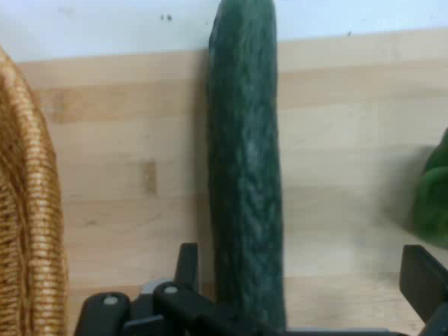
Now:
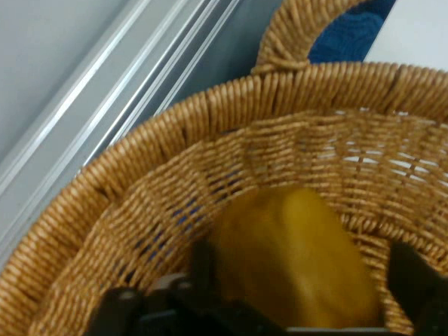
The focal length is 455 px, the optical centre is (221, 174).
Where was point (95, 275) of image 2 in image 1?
out of view
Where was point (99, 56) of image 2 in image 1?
out of view
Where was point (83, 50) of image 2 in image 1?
out of view
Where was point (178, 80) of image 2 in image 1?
out of view
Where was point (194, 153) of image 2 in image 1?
out of view
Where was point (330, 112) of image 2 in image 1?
out of view
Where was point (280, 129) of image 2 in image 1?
out of view
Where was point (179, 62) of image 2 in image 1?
out of view
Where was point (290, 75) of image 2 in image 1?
out of view
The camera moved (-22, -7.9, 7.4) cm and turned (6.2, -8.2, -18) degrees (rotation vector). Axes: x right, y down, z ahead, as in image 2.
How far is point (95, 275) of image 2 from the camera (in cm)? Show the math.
Match in image 1: out of view, so can't triangulate
Depth by eye ≈ 19.3 cm
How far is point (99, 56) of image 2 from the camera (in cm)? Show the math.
Match in image 1: out of view, so can't triangulate
Depth by eye ≈ 36.6 cm
